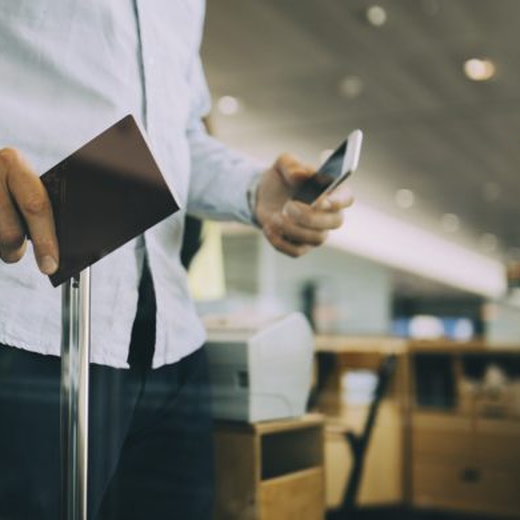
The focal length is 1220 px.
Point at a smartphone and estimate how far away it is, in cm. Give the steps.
Pixel: (332, 170)
Opposite edges: (303, 202), (362, 131)
Apparent size = √((362 - 303)² + (202 - 131)²) = 92 px
Physical size ≈ 9.3 cm
Distance = focal length · physical size / apparent size = 1220 · 9.3 / 92 = 123.3 cm
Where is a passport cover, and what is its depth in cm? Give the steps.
Pixel: (106, 196)
Opposite edges: (52, 284), (142, 132)
Apparent size = √((142 - 52)² + (284 - 132)²) = 177 px
Physical size ≈ 14.8 cm
Distance = focal length · physical size / apparent size = 1220 · 14.8 / 177 = 102.0 cm
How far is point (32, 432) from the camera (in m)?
1.22
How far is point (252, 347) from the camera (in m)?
1.62
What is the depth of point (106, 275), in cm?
125.5
